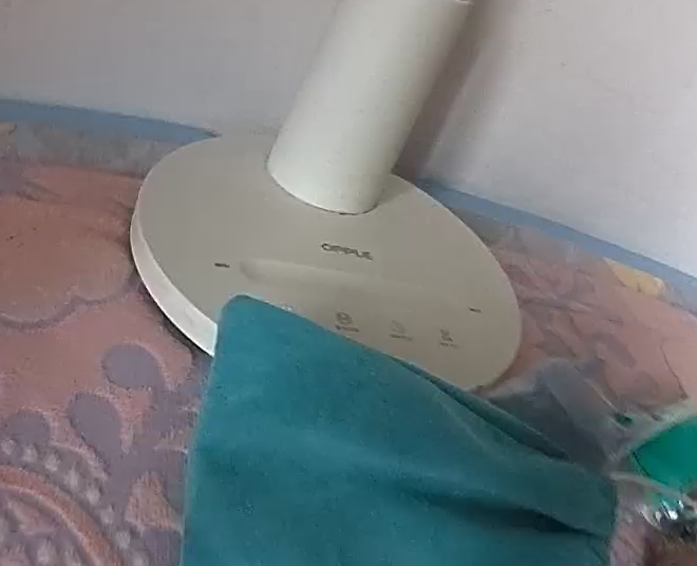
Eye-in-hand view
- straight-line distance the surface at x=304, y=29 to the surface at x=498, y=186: 0.142 metres
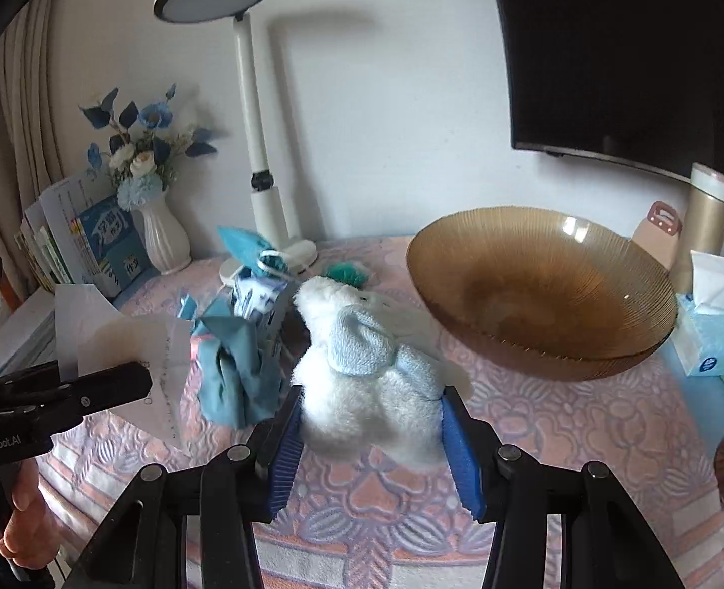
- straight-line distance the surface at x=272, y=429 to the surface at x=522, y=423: 0.183 metres
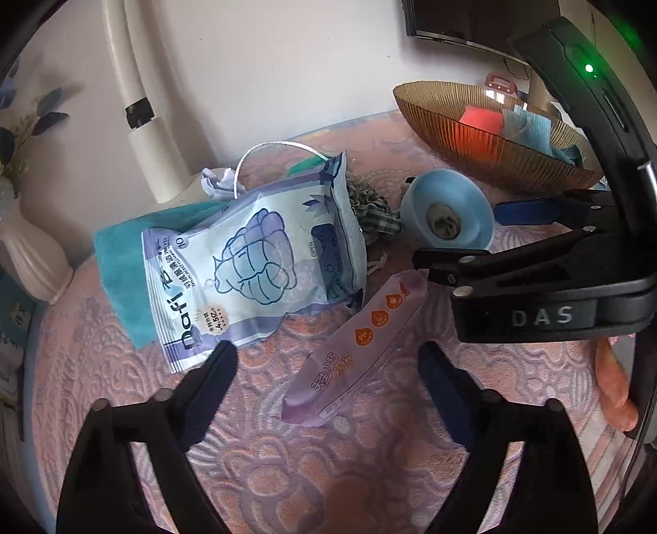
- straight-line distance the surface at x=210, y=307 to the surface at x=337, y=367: 0.083 metres
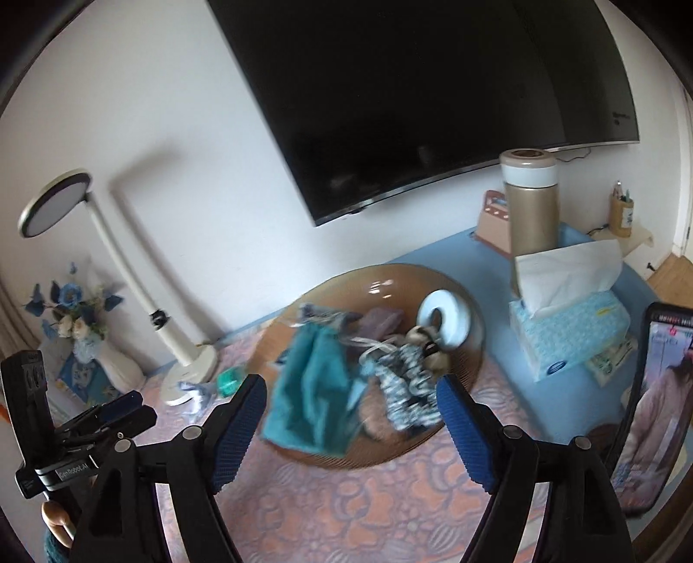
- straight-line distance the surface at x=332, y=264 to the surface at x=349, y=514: 0.414 metres
